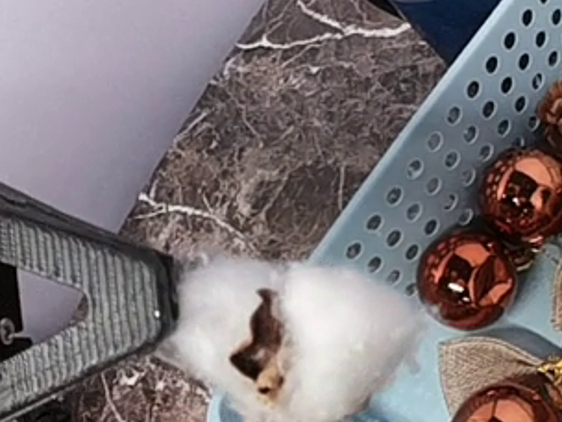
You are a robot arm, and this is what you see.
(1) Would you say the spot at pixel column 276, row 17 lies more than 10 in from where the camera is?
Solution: yes
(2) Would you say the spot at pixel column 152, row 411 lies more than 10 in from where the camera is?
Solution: yes
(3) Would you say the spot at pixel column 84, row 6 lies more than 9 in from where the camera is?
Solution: yes
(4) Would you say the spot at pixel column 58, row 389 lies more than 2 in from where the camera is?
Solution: yes
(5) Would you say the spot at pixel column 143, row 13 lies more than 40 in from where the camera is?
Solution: no
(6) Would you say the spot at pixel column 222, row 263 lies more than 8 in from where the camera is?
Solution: no
